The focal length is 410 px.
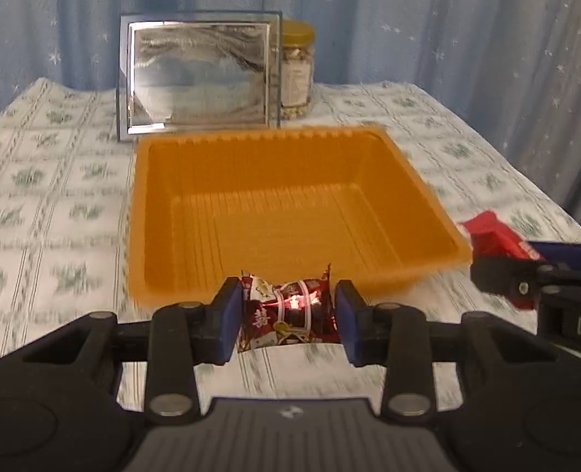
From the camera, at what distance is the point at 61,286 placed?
1.074 ft

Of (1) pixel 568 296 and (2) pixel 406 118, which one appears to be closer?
(1) pixel 568 296

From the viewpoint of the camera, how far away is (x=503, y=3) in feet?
2.484

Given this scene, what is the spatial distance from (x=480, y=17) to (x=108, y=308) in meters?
0.958

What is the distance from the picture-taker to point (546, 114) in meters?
1.077

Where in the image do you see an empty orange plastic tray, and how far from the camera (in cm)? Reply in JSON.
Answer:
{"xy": [280, 150], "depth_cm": 43.0}

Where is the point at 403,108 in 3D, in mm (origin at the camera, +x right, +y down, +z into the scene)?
(201, -222, 677)

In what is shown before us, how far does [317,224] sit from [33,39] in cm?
61.4

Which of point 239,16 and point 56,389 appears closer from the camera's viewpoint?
point 56,389

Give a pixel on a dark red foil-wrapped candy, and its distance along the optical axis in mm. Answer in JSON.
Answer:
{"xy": [288, 314], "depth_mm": 146}

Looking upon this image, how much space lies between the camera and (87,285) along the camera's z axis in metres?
0.334

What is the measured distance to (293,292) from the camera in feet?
0.494

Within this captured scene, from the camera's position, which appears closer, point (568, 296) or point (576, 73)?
point (568, 296)

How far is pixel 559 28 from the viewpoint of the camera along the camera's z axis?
2.750 feet

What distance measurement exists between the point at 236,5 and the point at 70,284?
53.0 centimetres

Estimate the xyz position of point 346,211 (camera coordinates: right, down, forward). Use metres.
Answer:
(0.061, -0.027, 0.443)

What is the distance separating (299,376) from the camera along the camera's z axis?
298mm

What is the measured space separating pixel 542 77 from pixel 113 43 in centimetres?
111.1

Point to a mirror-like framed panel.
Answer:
(199,76)

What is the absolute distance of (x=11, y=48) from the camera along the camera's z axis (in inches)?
22.29
